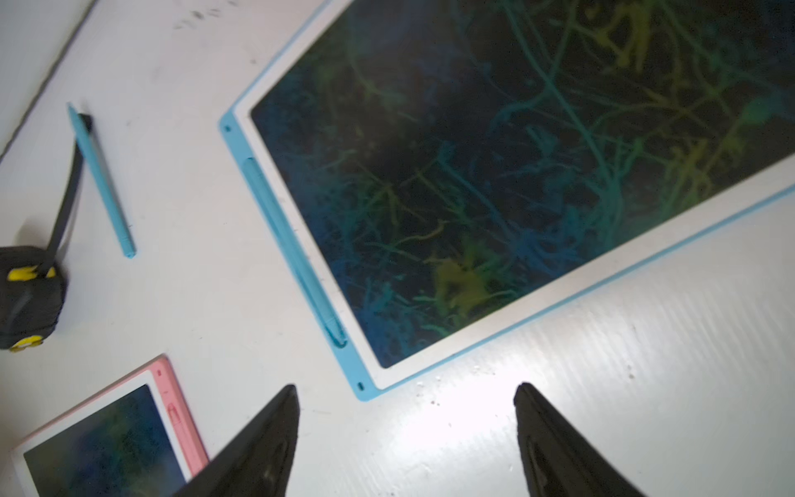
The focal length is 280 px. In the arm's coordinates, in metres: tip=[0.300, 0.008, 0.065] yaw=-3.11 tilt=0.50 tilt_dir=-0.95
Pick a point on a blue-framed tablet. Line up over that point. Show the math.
Blue-framed tablet: at (478, 154)
Spot straight below the gripper: (432, 341)
Error right in the picture ≈ 0.023 m
Error up in the picture ≈ 0.090 m
Picture right, in the arm's axes = (cos(yaw), sin(yaw)) = (cos(-3.11), sin(-3.11)) = (-1.000, -0.032)
Picture up, in the arm's axes = (-sin(yaw), cos(yaw)) = (0.032, -1.000)
Move = error right × picture right + error up × picture up = 0.023 × (-1.000, -0.032) + 0.090 × (0.032, -1.000) = (-0.020, -0.091) m
New position = tip + move = (0.300, 0.008) + (-0.020, -0.091) = (0.280, -0.083) m
Distance to move = √((-0.020)² + (-0.091)²) = 0.093 m
Lined up before moving (within 0.02 m)? 0.093 ≥ 0.02, so no
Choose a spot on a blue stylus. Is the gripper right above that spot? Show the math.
Blue stylus: at (81, 133)
Spot straight below the gripper: (432, 341)
Error right in the picture ≈ -0.279 m
Error up in the picture ≈ 0.126 m
Picture right, in the arm's axes = (cos(yaw), sin(yaw)) = (cos(-3.11), sin(-3.11)) = (-1.000, -0.032)
Picture up, in the arm's axes = (-sin(yaw), cos(yaw)) = (0.032, -1.000)
Move = error right × picture right + error up × picture up = -0.279 × (-1.000, -0.032) + 0.126 × (0.032, -1.000) = (0.283, -0.117) m
New position = tip + move = (0.300, 0.008) + (0.283, -0.117) = (0.583, -0.109) m
Distance to move = √(0.283² + (-0.117)²) = 0.306 m
Lined up (within 0.02 m)? 0.306 ≥ 0.02, so no
